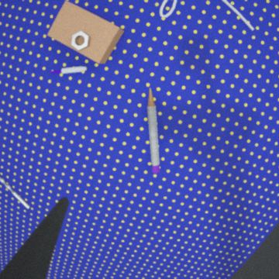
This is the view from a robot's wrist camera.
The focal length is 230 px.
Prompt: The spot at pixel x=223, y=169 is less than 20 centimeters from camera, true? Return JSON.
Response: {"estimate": false}

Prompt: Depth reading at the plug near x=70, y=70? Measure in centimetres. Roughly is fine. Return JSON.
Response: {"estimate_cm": 29}

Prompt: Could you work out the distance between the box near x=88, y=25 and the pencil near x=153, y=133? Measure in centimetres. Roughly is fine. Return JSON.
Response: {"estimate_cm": 16}

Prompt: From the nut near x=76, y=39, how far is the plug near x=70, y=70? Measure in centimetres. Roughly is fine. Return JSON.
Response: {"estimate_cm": 5}

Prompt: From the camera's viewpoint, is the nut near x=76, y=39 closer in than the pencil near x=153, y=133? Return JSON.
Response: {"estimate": true}

